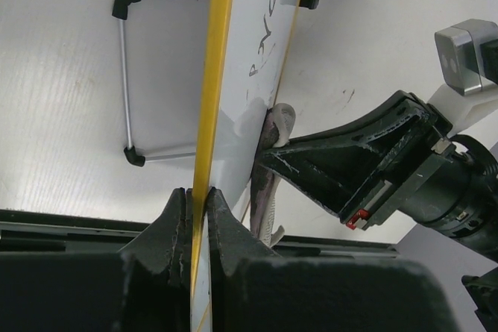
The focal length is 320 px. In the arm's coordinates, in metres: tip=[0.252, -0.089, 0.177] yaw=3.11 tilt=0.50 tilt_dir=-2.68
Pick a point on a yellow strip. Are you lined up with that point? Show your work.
Yellow strip: pixel (204, 151)
Going straight down, the gripper lands at: (121, 73)
Error right in the picture: about -0.006 m (measured in the arm's xy plane; from this camera angle, the point appears right of the landing spot)
Error up in the picture: about 0.039 m (measured in the arm's xy plane; from this camera angle, the point appears below the landing spot)
Picture right, in the arm's axes = (cos(yaw), sin(yaw)) = (cos(3.11), sin(3.11)) = (-1.000, 0.032)
Picture up, in the arm's axes = (-sin(yaw), cos(yaw)) = (-0.032, -1.000)
Move = error right * picture right + error up * picture up = -0.006 * (-1.000, 0.032) + 0.039 * (-0.032, -1.000) = (0.005, -0.039) m
Goal = tip + move = (0.252, -0.089) + (0.005, -0.039) = (0.257, -0.128) m
Length of the move = sqrt(0.005^2 + (-0.039)^2) = 0.039 m
Lined up (within 0.02 m)? 0.039 >= 0.02, so no
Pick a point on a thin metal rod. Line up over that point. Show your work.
Thin metal rod: pixel (121, 22)
Going straight down, the gripper lands at: (121, 73)
Error right in the picture: about 0.006 m
Error up in the picture: about 0.040 m
Picture right, in the arm's axes = (cos(yaw), sin(yaw)) = (cos(3.11), sin(3.11)) = (-1.000, 0.032)
Picture up, in the arm's axes = (-sin(yaw), cos(yaw)) = (-0.032, -1.000)
Move = error right * picture right + error up * picture up = 0.006 * (-1.000, 0.032) + 0.040 * (-0.032, -1.000) = (-0.007, -0.040) m
Goal = tip + move = (0.252, -0.089) + (-0.007, -0.040) = (0.245, -0.129) m
Length of the move = sqrt((-0.007)^2 + (-0.040)^2) = 0.041 m
Lined up already (within 0.02 m)? 0.041 >= 0.02, so no
